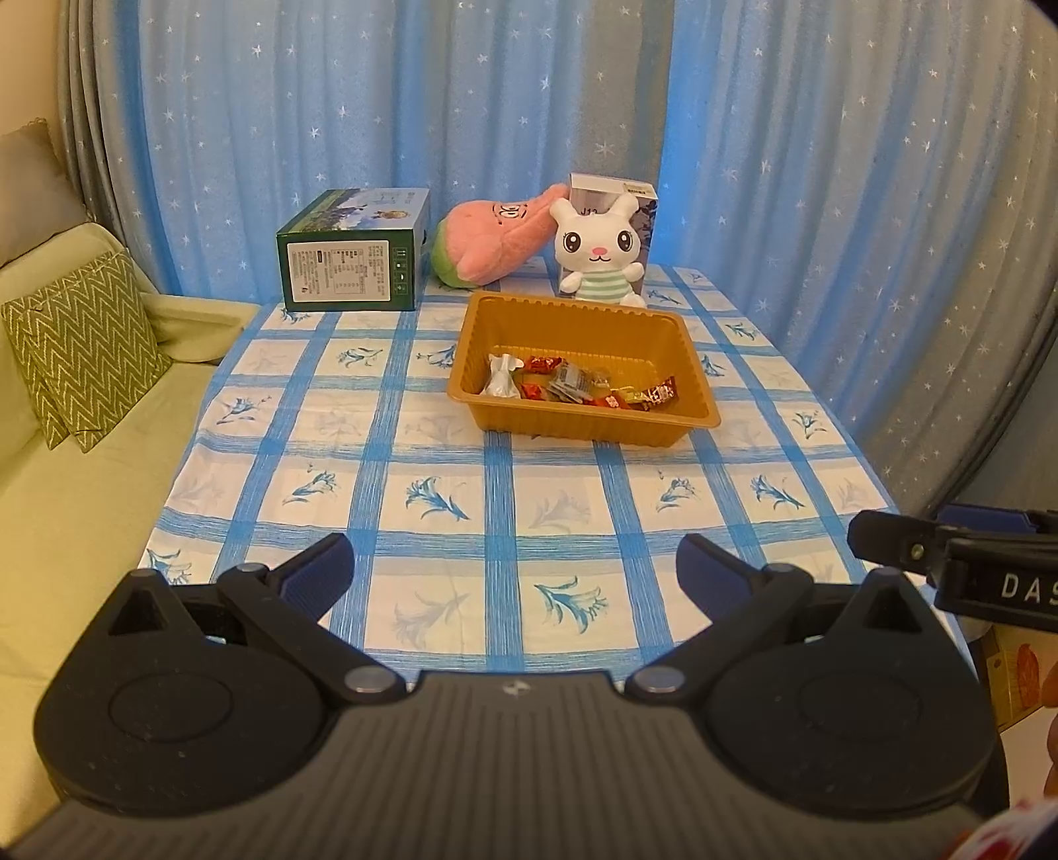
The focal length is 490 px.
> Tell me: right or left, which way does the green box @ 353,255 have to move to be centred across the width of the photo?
right
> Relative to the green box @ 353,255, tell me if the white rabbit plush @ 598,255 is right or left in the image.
right
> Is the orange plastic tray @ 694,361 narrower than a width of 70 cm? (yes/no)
yes
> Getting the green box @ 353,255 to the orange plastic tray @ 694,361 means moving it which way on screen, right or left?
right
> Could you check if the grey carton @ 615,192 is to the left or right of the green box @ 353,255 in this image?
right
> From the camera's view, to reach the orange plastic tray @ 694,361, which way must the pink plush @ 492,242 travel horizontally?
right
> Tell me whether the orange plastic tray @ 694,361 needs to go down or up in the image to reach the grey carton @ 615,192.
up
